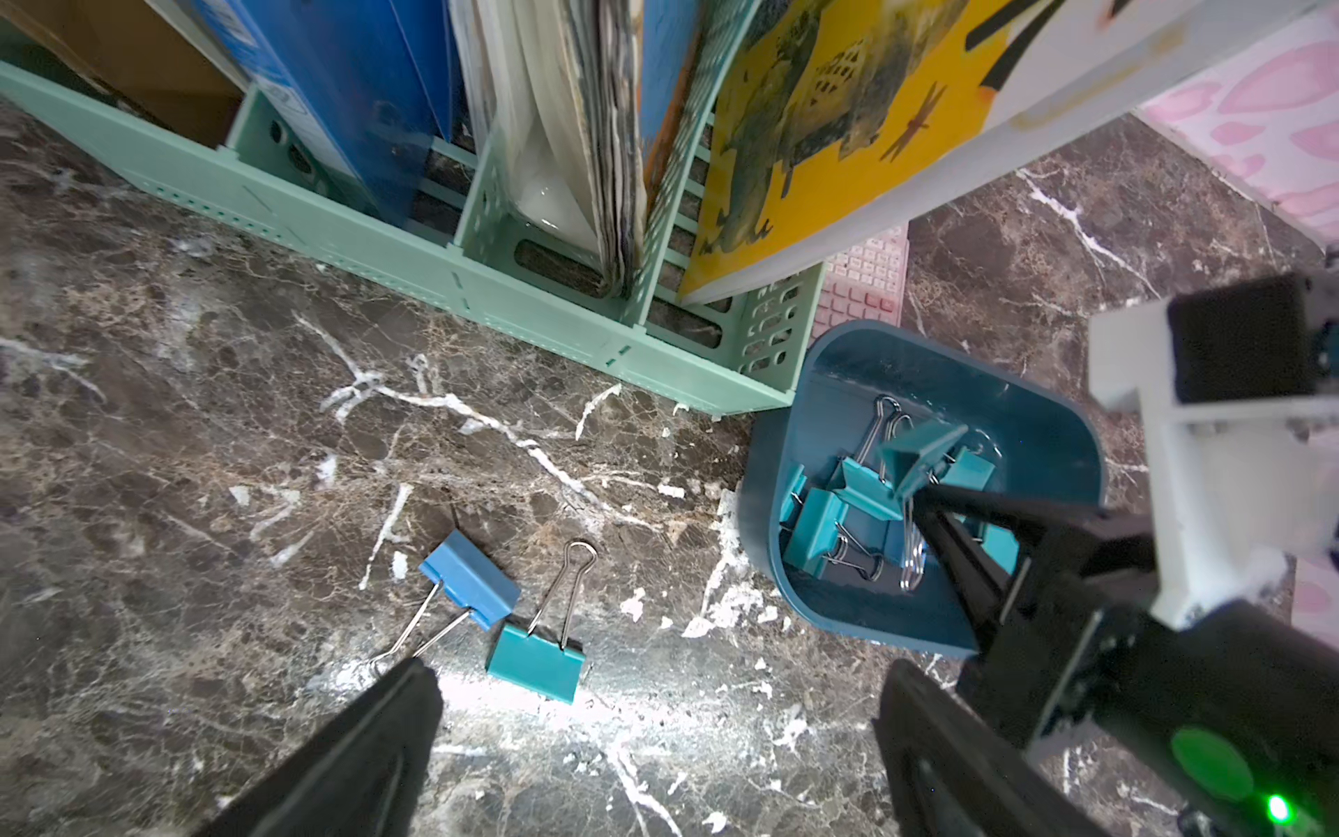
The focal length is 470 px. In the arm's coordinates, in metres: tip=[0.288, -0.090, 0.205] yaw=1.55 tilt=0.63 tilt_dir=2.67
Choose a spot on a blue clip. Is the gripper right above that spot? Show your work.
Blue clip: at (470, 580)
Going straight down, the gripper lands at: (555, 539)
Offset right in the picture ≈ -0.046 m
Offset up in the picture ≈ -0.015 m
Picture right, in the arm's axes = (cos(yaw), sin(yaw)) = (cos(1.55), sin(1.55)) = (0.021, 1.000)
Picture up, in the arm's axes = (-sin(yaw), cos(yaw)) = (-1.000, 0.021)
Move = offset right × picture right + offset up × picture up = -0.046 × (0.021, 1.000) + (-0.015) × (-1.000, 0.021) = (0.014, -0.046) m
Goal = tip + move = (0.288, -0.090) + (0.014, -0.046) = (0.302, -0.136) m
Distance to move = √(0.014² + (-0.046)²) = 0.048 m
Lined up (within 0.02 m)? 0.048 ≥ 0.02, so no
